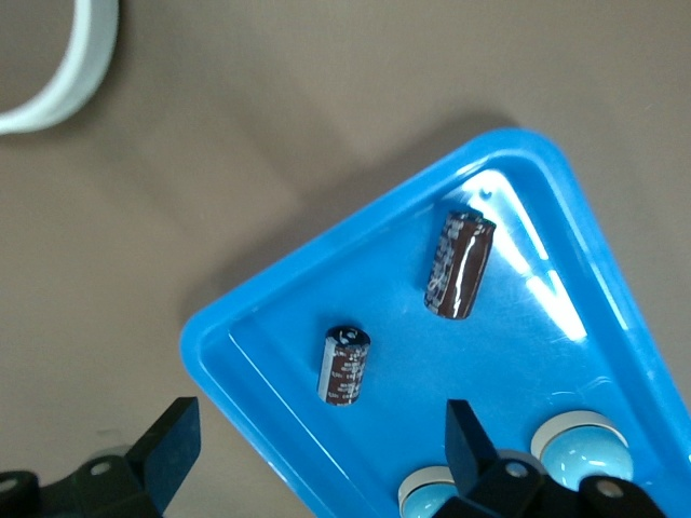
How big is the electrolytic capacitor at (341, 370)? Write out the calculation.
Actual size: about 5.3 cm
Edges: (335, 405), (350, 326)
Apparent size = sqrt((350 - 335)^2 + (405 - 326)^2) = 80 px
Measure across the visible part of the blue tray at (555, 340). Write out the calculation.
Actual size: about 25.8 cm
Edges: (280, 474), (633, 302)
Apparent size = sqrt((633 - 280)^2 + (474 - 302)^2) = 393 px
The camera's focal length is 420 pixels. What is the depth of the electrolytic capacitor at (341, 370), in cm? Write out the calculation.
Depth = focal length * actual size / apparent size = 420 * 5.3 / 80 = 27.8 cm
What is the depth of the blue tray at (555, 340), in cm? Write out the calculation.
Depth = focal length * actual size / apparent size = 420 * 25.8 / 393 = 27.6 cm
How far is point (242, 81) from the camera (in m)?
0.24
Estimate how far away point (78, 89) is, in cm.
23.1
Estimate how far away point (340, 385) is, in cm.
27.2
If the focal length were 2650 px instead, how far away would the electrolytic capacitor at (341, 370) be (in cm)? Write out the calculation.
Depth = focal length * actual size / apparent size = 2650 * 5.3 / 80 = 175.6 cm
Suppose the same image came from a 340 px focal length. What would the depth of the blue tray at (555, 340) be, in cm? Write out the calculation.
Depth = focal length * actual size / apparent size = 340 * 25.8 / 393 = 22.3 cm
